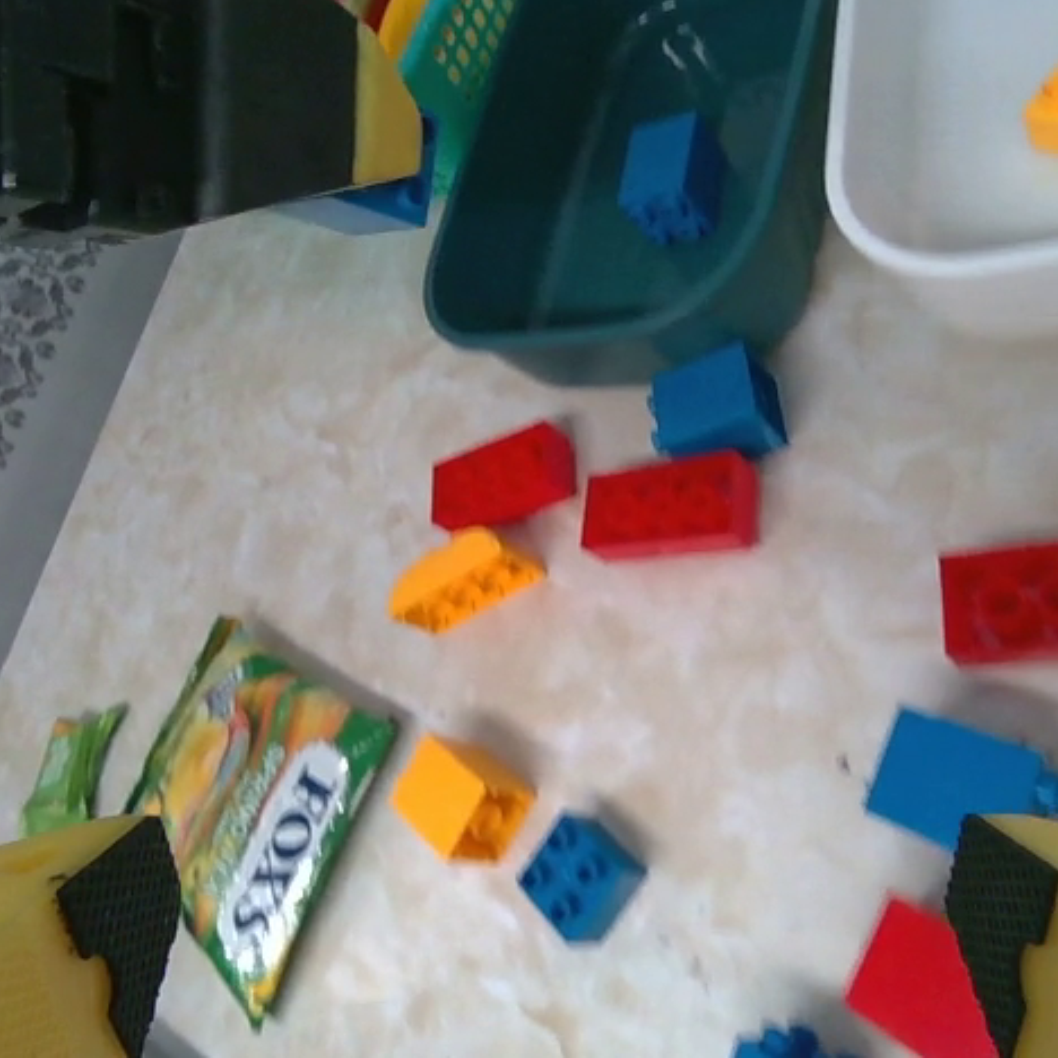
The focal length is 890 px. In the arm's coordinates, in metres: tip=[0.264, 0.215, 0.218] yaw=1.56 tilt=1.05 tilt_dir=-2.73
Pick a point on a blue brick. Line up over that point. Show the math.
Blue brick: at (946, 769)
Spot straight below the gripper: (991, 921)
Offset right in the image ~ 0.002 m
Offset up in the image ~ 0.036 m
Image right, in the arm's axes = (cos(yaw), sin(yaw)) = (cos(1.56), sin(1.56)) = (0.011, 1.000)
Image up, in the arm's axes = (-sin(yaw), cos(yaw)) = (-1.000, 0.011)
Move = offset right * image right + offset up * image up = 0.002 * (0.011, 1.000) + 0.036 * (-1.000, 0.011) = (-0.036, 0.002) m
Target = tip + move = (0.264, 0.215) + (-0.036, 0.002) = (0.228, 0.217) m
Length of the move = sqrt((-0.036)**2 + 0.002**2) = 0.036 m
Lined up to begin with (within 0.02 m)? 0.036 >= 0.02, so no
